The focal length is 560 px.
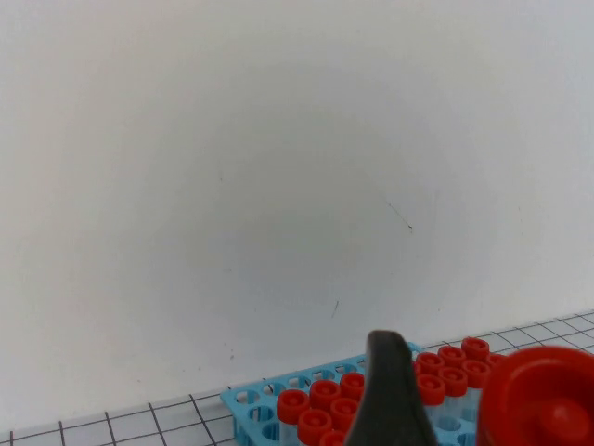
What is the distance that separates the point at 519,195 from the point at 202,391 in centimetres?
53.0

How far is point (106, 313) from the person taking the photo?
0.62 meters

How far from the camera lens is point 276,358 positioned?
2.389 feet

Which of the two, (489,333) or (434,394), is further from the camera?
(489,333)

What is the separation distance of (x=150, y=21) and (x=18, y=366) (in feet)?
1.25

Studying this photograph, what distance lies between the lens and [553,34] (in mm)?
783

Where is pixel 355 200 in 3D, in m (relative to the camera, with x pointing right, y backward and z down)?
(0.070, -0.714, -0.036)

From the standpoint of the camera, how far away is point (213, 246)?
0.65 metres

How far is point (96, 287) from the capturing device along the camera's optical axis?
0.61 meters

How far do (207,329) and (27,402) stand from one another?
20.5 centimetres

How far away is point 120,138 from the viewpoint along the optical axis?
573mm

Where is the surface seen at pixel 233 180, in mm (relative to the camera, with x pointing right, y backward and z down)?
(-75, -637, -54)

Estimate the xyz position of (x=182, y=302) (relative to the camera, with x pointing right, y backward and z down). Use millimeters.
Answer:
(-135, -652, 85)

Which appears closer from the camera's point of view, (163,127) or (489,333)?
(163,127)

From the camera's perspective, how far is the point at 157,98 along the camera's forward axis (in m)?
0.58

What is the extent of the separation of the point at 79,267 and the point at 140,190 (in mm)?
101

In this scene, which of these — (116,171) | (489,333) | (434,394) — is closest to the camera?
(434,394)

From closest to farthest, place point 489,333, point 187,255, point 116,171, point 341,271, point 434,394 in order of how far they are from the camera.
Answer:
point 434,394, point 116,171, point 187,255, point 341,271, point 489,333

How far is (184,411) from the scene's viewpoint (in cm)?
69.3

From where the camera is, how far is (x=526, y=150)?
2.696ft

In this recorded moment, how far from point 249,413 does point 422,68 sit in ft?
1.50

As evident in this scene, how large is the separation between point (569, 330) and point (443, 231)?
1.018 feet

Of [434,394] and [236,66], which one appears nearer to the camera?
[434,394]
